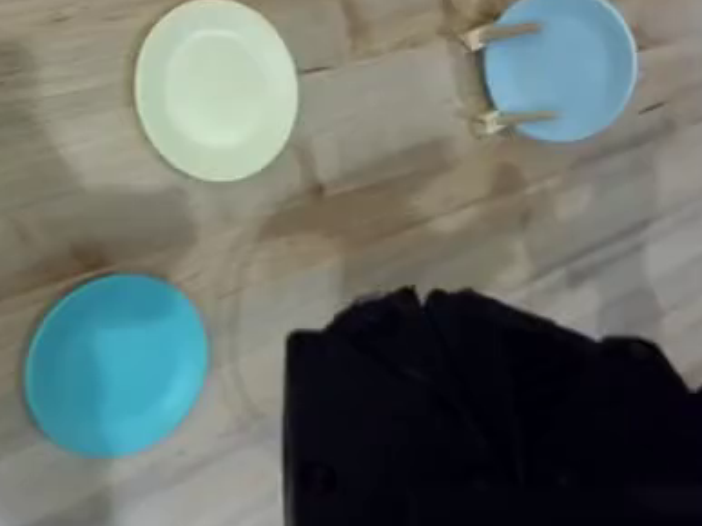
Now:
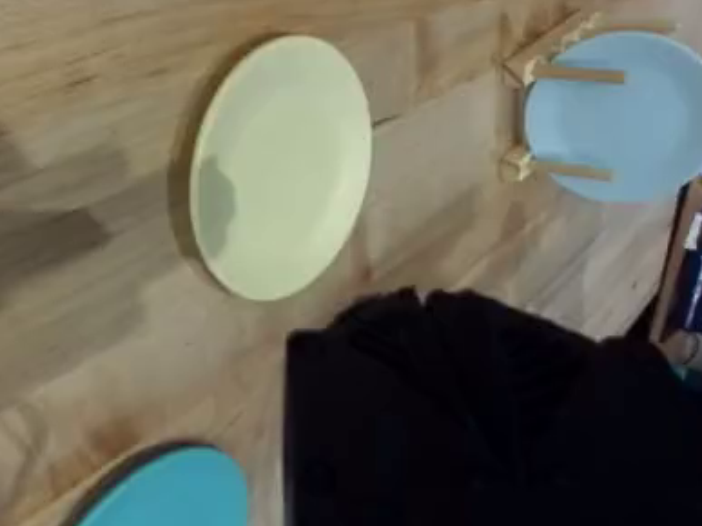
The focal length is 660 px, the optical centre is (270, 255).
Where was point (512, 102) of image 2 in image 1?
[475, 70]
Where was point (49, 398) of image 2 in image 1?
[44, 210]
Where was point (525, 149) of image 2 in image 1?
[493, 108]
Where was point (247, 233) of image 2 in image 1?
[193, 133]
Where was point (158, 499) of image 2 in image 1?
[126, 307]
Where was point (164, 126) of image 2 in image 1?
[119, 51]
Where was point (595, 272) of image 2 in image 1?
[667, 261]
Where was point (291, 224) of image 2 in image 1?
[233, 133]
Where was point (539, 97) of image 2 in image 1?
[492, 60]
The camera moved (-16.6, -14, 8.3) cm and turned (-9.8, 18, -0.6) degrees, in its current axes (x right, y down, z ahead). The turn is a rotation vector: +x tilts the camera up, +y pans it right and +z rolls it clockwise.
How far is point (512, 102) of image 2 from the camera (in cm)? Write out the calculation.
Same point in image 1: (475, 70)
Lens distortion: small
With the camera's turn undone = (475, 70) rotated by (9.8, -18, 0.6) degrees = (269, -46)
Shift in x = 269 − 512 = -243 px
Pixels from centre = 269 − 270 = -1 px
Depth = (focal length × move right − pixels from centre × move ahead) ÷ shift = (660 × (-16.6) − (-1) × 8.3) ÷ (-243) = (-10956 − (-8.3)) ÷ (-243) = -10947.7 ÷ (-243) = 45.1 cm
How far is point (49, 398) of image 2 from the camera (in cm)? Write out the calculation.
Same point in image 1: (44, 210)
Lens distortion: small
With the camera's turn undone = (44, 210) rotated by (9.8, -18, 0.6) degrees = (-237, 69)
Shift in y = 69 − 398 = -329 px
Pixels from centre = 69 − 255 = -186 px
Depth = (focal length × move down − pixels from centre × move ahead) ÷ shift = (660 × (-14) − (-186) × 8.3) ÷ (-329) = (-9240 − (-1543.8)) ÷ (-329) = -7696.2 ÷ (-329) = 23.4 cm
